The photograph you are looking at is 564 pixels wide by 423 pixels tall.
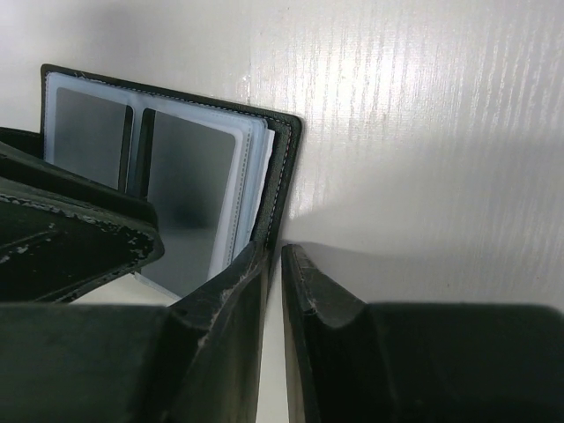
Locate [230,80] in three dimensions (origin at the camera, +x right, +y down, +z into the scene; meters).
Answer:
(-0.022, -0.057, 0.154)

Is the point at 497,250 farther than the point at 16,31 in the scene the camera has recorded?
No

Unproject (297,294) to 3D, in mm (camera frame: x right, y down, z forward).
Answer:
(5, 22, 89)

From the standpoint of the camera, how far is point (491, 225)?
0.12 meters

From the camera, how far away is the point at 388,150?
13.4 centimetres

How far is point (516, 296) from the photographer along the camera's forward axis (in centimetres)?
12.5

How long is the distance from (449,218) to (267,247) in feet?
0.24

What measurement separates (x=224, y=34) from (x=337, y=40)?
5.2cm

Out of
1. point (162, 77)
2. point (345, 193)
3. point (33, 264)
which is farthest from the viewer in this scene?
point (162, 77)

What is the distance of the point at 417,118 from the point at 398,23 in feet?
0.12

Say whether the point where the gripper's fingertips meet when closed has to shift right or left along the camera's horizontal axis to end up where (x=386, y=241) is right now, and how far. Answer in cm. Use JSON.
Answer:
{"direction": "right", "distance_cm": 4.6}

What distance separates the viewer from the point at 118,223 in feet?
0.41

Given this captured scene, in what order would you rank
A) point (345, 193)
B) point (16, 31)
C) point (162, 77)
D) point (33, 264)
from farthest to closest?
point (16, 31), point (162, 77), point (345, 193), point (33, 264)

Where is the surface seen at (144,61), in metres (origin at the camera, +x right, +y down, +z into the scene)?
(-0.067, -0.073, 0.171)

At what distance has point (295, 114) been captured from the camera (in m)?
0.14

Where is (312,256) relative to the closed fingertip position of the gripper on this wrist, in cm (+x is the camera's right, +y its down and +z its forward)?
(1.7, 0.2, 0.2)

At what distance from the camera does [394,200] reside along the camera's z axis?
0.14 meters

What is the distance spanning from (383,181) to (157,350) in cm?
11.9

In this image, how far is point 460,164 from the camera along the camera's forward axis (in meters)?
0.12

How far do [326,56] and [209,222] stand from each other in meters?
0.09

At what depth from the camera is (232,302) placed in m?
0.08

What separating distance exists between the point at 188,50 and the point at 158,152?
0.162ft

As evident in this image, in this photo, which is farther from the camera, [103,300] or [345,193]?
[103,300]

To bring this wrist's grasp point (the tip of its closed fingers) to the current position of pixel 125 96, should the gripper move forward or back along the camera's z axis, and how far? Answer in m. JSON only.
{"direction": "forward", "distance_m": 0.023}

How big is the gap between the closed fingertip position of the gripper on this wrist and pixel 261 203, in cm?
2.2

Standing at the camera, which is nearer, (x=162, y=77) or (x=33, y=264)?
(x=33, y=264)

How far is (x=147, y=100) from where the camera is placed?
166mm
